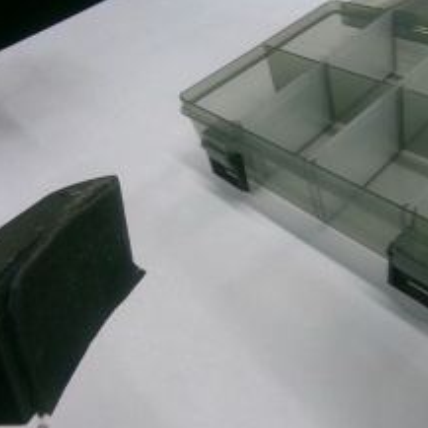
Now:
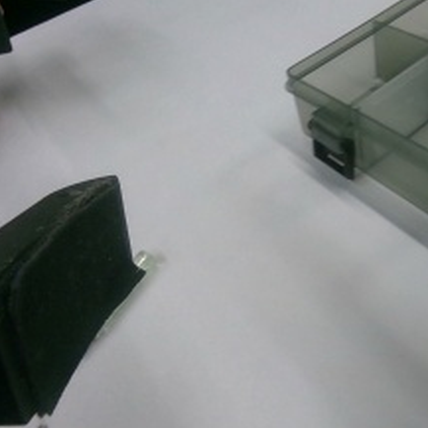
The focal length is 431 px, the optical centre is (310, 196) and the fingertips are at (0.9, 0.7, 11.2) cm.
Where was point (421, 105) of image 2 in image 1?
[310, 119]
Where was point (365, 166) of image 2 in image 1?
[261, 179]
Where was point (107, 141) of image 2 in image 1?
[23, 174]
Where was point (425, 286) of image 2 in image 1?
[309, 283]
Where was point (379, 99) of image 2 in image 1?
[261, 115]
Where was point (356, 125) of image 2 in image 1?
[241, 140]
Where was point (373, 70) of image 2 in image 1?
[273, 90]
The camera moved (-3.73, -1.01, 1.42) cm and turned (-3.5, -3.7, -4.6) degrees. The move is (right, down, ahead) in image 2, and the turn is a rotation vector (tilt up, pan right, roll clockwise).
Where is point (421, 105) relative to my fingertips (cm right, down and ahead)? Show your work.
Match in image 1: (310, 119)
Lens distortion: small
Without the rotation = (310, 119) rotated by (3.5, 3.7, 4.6) degrees = (345, 93)
Disparity in x = 345 − 421 = -76 px
Pixels from centre = 345 − 310 = 35 px
Depth = (focal length × move right − pixels from centre × move ahead) ÷ disparity = (431 × (-3.73) − 35 × 1.42) ÷ (-76) = (-1607.63 − 49.7) ÷ (-76) = -1657.33 ÷ (-76) = 21.8 cm
Right of the camera = (x − centre x) × depth ÷ focal length = (421 − 310) × 21.8 ÷ 431 = 5.6 cm
Down from the camera = (y − centre y) × depth ÷ focal length = (105 − 196) × 21.8 ÷ 431 = -4.6 cm
Offset = (right, down, depth) − fingertips = (5.6, -4.6, 21.8) − (0.9, 0.7, 11.2) = (4.7, -5.3, 10.6) cm
Is that point where the fingertips would close? no
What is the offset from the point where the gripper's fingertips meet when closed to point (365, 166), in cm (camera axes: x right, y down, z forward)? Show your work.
Match in image 1: (261, 179)
Lens distortion: small
Without the rotation = (261, 179) rotated by (3.5, 3.7, 4.6) degrees = (291, 150)
Disparity in x = 291 − 365 = -74 px
Pixels from centre = 291 − 310 = -19 px
Depth = (focal length × move right − pixels from centre × move ahead) ÷ disparity = (431 × (-3.73) − (-19) × 1.42) ÷ (-74) = (-1607.63 − (-26.98)) ÷ (-74) = -1580.65 ÷ (-74) = 21.4 cm
Right of the camera = (x − centre x) × depth ÷ focal length = (365 − 310) × 21.4 ÷ 431 = 2.7 cm
Down from the camera = (y − centre y) × depth ÷ focal length = (166 − 196) × 21.4 ÷ 431 = -1.5 cm
Offset = (right, down, depth) − fingertips = (2.7, -1.5, 21.4) − (0.9, 0.7, 11.2) = (1.8, -2.2, 10.2) cm
Is that point where the fingertips would close? no
